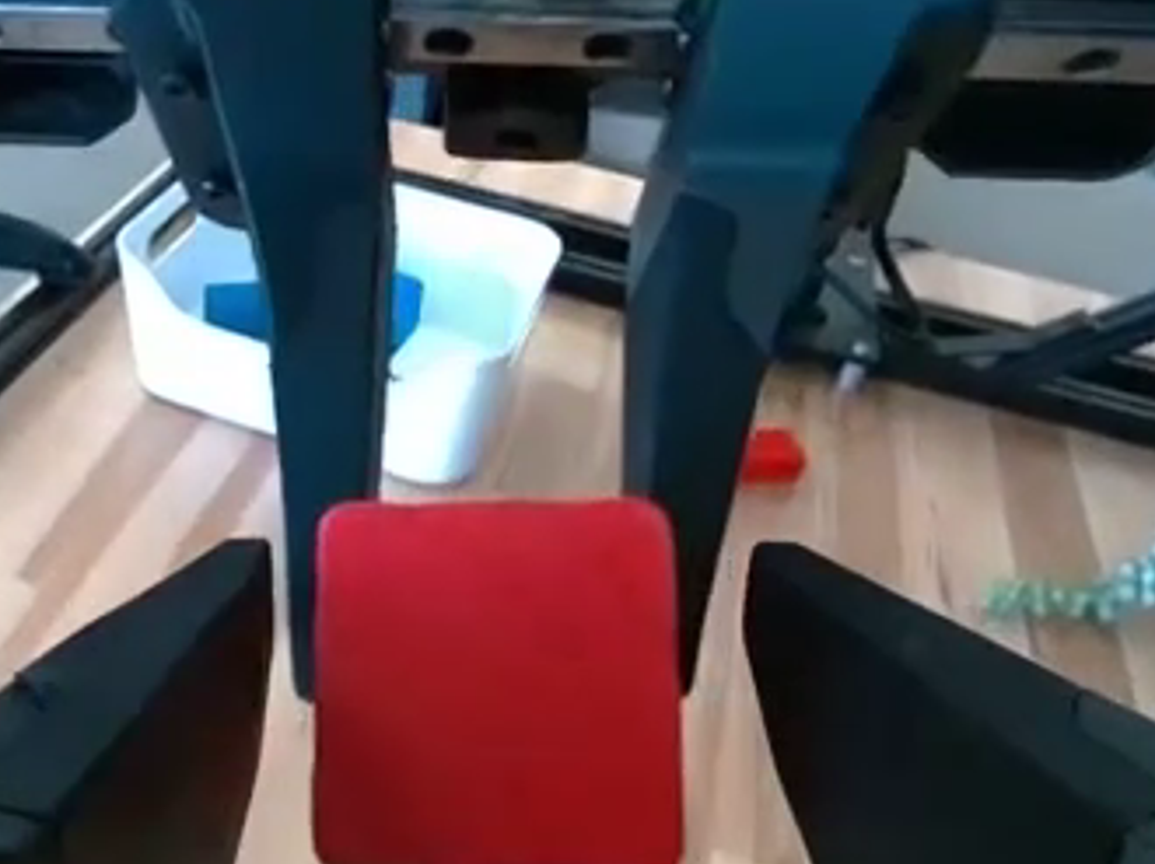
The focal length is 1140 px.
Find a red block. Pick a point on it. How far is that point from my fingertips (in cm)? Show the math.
Where the fingertips would meet: pixel (532, 600), depth ≈ 11.0 cm
Red block: pixel (495, 760), depth ≈ 8.9 cm
Forward = object depth − fingertip depth = 8.9 − 11.0 = -2.1 cm
Right of the fingertips ≈ -0.5 cm
Down from the fingertips ≈ 0.9 cm
Total distance = √(forward² + right² + down²) = √((-2.1)² + (-0.5)² + 0.9²) = 2.3 cm
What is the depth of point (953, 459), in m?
0.617
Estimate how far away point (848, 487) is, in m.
0.586
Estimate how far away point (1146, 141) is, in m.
0.162
